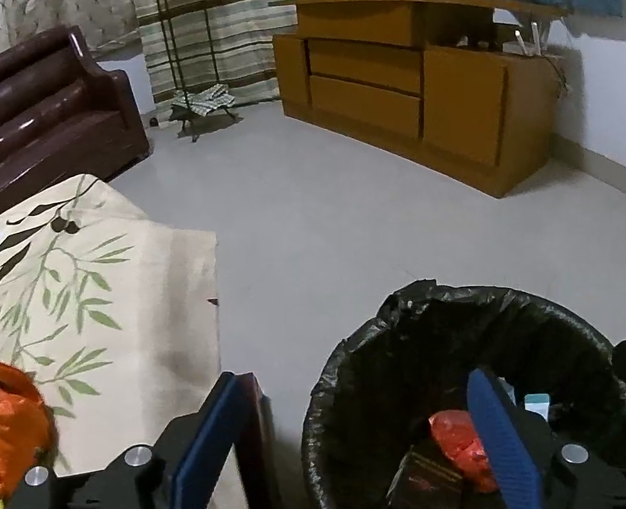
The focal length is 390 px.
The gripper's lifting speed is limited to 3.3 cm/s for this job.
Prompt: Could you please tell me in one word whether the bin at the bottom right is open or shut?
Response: Open

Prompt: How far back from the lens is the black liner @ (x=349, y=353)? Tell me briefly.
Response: It's about 0.29 m away.

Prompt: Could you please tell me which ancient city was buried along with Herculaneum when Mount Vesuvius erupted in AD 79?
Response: The city of Pompeii was buried along with Herculaneum in that eruption.

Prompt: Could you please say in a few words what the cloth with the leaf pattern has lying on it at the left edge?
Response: An orange plastic bag

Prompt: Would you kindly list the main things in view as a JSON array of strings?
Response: ["sofa", "striped curtain", "wooden cabinet", "tablecloth", "orange bag", "bin with liner", "metal stand", "gripper"]

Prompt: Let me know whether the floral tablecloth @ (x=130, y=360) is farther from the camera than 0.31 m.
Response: no

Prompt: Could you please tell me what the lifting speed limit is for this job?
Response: The lifting speed is limited to 3.3 cm/s.

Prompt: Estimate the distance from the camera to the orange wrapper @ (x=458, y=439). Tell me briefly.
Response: Looks like 0.28 m.

